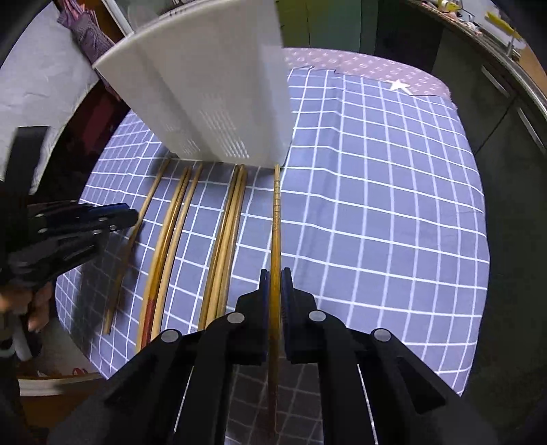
<question>Check whether the distance from the camera to point (212, 365) is below 8 cm. Return a boolean.</question>
<answer>True</answer>
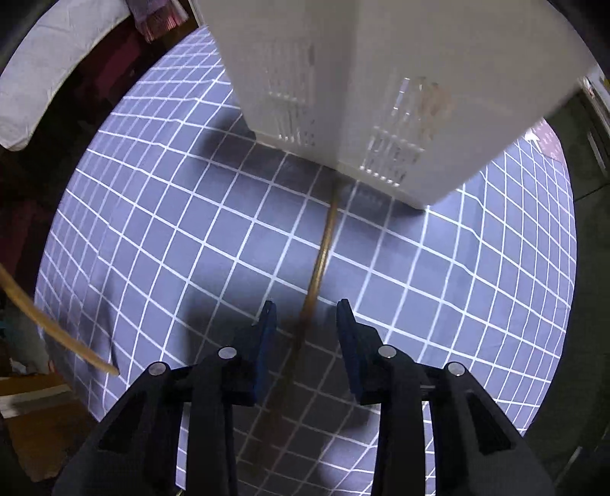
<question>Check whether the distance from the camera to point (352, 414) is below 17 cm. Return a boolean.</question>
<answer>True</answer>
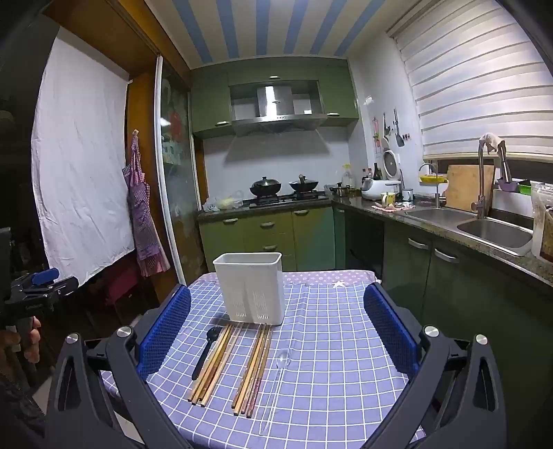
<question>Check whether the distance from the camera to point (285, 57) is below 120 cm. Return a boolean.</question>
<answer>False</answer>
